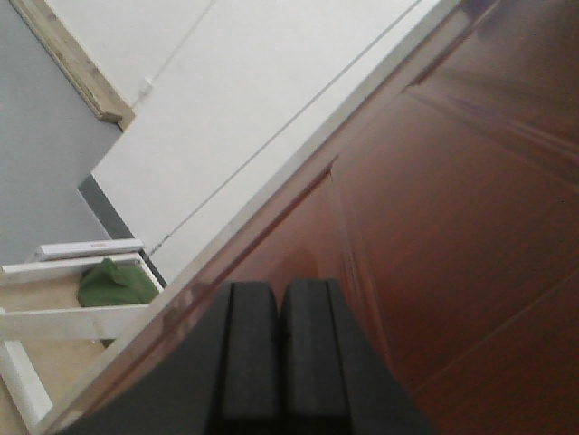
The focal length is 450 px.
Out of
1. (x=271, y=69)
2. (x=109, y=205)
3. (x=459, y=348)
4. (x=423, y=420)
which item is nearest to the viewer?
(x=423, y=420)

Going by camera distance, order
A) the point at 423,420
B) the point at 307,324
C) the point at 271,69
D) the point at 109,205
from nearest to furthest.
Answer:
the point at 423,420
the point at 307,324
the point at 271,69
the point at 109,205

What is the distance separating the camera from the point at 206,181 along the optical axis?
4.872ft

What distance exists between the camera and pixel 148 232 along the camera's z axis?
62.86 inches

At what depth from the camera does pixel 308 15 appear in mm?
1389

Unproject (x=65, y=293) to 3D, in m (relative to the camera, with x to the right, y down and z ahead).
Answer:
(-0.851, 0.380, 1.802)

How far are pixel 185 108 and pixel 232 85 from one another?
194 millimetres

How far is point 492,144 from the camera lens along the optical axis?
0.22 meters

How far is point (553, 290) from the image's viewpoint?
162 millimetres

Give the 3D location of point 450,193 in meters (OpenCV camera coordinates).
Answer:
(0.085, -0.002, 0.225)

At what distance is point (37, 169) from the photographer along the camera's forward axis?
185.5 cm

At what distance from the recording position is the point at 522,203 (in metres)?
0.19

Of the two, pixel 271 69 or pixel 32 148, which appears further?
pixel 32 148

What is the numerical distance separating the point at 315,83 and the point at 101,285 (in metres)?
1.14

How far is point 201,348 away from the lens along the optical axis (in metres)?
0.08

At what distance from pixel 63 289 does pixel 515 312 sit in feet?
6.28

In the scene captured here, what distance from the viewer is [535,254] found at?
0.574 ft

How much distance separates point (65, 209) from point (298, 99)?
1.08 m

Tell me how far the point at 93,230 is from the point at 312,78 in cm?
103.8

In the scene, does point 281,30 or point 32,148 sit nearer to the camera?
point 281,30

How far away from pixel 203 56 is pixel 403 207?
4.735ft

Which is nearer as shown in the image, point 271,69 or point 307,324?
point 307,324

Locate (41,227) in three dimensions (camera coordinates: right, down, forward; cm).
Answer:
(-92.8, 11.4, 176.4)
